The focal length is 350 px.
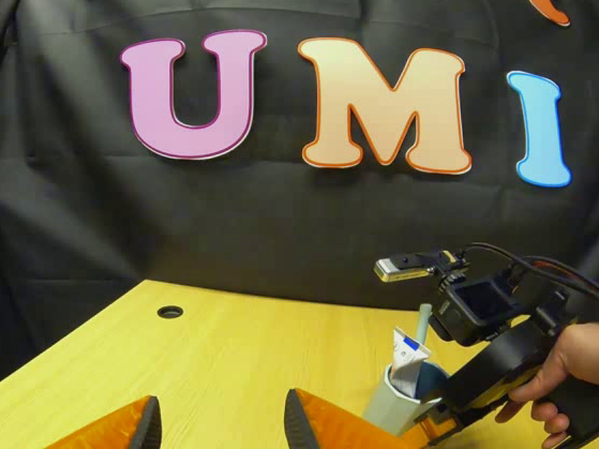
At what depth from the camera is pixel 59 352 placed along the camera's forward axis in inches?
15.95

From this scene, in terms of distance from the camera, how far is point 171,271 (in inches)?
28.88

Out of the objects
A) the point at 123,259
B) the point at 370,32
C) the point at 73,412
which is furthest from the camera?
the point at 123,259

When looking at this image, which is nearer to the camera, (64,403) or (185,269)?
(64,403)

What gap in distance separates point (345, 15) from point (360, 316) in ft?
2.339

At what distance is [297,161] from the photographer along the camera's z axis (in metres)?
0.661

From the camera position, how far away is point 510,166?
646 millimetres

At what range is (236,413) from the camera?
35.7 cm

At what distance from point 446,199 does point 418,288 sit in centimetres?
22.4

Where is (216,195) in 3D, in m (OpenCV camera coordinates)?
(-0.166, -0.069, 0.682)

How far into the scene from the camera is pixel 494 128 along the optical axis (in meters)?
0.632

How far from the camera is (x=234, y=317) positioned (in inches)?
24.38

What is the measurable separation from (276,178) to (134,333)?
16.82 inches

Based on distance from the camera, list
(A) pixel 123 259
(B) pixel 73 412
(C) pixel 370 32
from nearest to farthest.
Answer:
(B) pixel 73 412, (C) pixel 370 32, (A) pixel 123 259

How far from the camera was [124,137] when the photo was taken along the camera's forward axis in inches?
24.83

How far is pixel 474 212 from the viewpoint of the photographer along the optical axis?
2.204 ft

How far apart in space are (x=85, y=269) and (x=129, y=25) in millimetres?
652

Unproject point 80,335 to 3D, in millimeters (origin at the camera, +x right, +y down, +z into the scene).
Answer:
(-363, 214, 464)

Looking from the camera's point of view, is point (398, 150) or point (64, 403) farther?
point (398, 150)

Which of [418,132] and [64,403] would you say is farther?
[418,132]

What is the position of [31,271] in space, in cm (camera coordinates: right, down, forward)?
(-67.2, 12.6, 66.8)

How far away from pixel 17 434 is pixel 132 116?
67.2cm

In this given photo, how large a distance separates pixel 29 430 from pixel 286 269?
1.916ft
